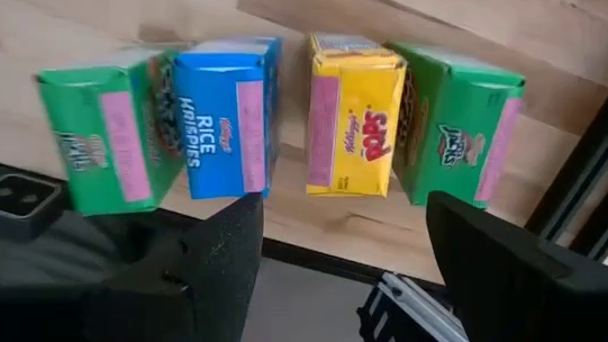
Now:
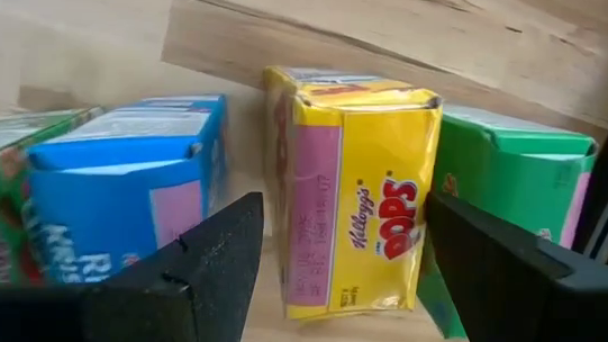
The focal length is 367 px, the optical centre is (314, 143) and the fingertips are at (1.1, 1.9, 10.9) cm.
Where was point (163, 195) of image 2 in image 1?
[243, 86]
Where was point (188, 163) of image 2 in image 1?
[257, 70]
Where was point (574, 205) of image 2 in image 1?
[502, 120]
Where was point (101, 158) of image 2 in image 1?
[211, 62]
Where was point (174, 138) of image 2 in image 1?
[250, 55]
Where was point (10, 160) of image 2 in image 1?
[152, 66]
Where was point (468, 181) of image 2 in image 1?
[432, 101]
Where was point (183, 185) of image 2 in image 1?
[254, 81]
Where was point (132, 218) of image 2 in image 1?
[225, 98]
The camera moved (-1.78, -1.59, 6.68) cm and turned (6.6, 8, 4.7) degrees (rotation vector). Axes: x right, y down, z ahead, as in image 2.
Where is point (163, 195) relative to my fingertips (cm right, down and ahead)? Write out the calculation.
In image 1: (243, 86)
Lens distortion: small
With the camera's turn undone = (243, 86) rotated by (-6.6, -8, -4.7) degrees = (186, 136)
Parallax in y = 136 − 195 = -59 px
Pixels from centre = 136 − 143 = -7 px
Depth = (focal length × move down − pixels from centre × move ahead) ÷ parallax = (367 × (-1.59) − (-7) × 6.68) ÷ (-59) = (-583.53 − (-46.76)) ÷ (-59) = -536.77 ÷ (-59) = 9.1 cm
Right of the camera = (x − centre x) × depth ÷ focal length = (163 − 314) × 9.1 ÷ 367 = -3.7 cm
Down from the camera = (y − centre y) × depth ÷ focal length = (195 − 143) × 9.1 ÷ 367 = 1.3 cm
From the fingertips = (right, down, depth) − fingertips = (-3.7, 1.3, 9.1) − (1.1, 1.9, 10.9) = (-4.8, -0.6, -1.8) cm
Would the fingertips close on that exact spot? maybe
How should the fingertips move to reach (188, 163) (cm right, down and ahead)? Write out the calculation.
In image 1: (257, 70)
Lens distortion: small
With the camera's turn undone = (257, 70) rotated by (-6.6, -8, -4.7) degrees = (200, 119)
Parallax in y = 119 − 163 = -44 px
Pixels from centre = 119 − 143 = -24 px
Depth = (focal length × move down − pixels from centre × move ahead) ÷ parallax = (367 × (-1.59) − (-24) × 6.68) ÷ (-44) = (-583.53 − (-160.32)) ÷ (-44) = -423.21 ÷ (-44) = 9.6 cm
Right of the camera = (x − centre x) × depth ÷ focal length = (188 − 314) × 9.6 ÷ 367 = -3.3 cm
Down from the camera = (y − centre y) × depth ÷ focal length = (163 − 143) × 9.6 ÷ 367 = 0.5 cm
From the fingertips = (right, down, depth) − fingertips = (-3.3, 0.5, 9.6) − (1.1, 1.9, 10.9) = (-4.4, -1.4, -1.3) cm
Would the fingertips close on that exact spot? maybe
